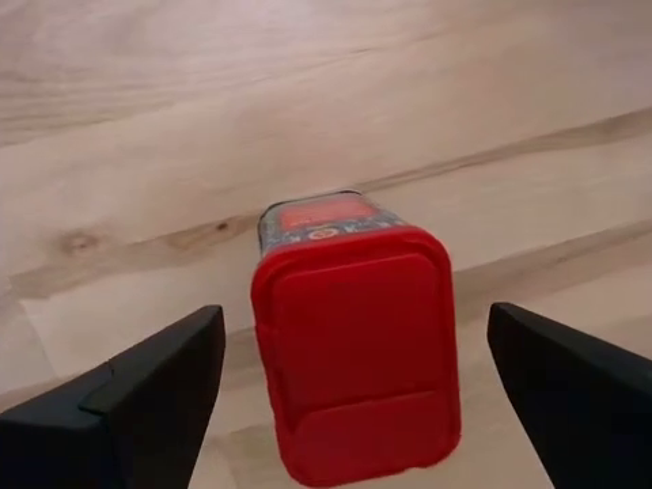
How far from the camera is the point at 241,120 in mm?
166

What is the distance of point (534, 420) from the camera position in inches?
3.49

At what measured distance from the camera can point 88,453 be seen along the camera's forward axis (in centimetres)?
5.5

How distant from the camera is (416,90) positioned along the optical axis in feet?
0.569

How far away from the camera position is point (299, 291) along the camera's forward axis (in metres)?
0.100

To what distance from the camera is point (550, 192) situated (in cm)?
19.3

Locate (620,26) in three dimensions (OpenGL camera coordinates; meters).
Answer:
(0.117, 0.087, -0.179)

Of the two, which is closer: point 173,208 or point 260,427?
point 173,208

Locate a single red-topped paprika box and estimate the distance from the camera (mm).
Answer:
(351, 345), 104 mm

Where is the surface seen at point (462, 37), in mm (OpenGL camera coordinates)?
(52, 80, -171)

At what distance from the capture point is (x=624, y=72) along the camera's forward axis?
7.26 inches

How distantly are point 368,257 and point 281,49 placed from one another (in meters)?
0.100

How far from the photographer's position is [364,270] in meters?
0.101

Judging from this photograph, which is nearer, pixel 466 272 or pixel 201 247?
pixel 201 247

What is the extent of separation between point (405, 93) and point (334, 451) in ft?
0.430

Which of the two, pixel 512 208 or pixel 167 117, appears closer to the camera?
pixel 167 117

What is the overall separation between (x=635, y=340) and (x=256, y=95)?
8.38 inches

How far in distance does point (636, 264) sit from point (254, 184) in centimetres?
17.9
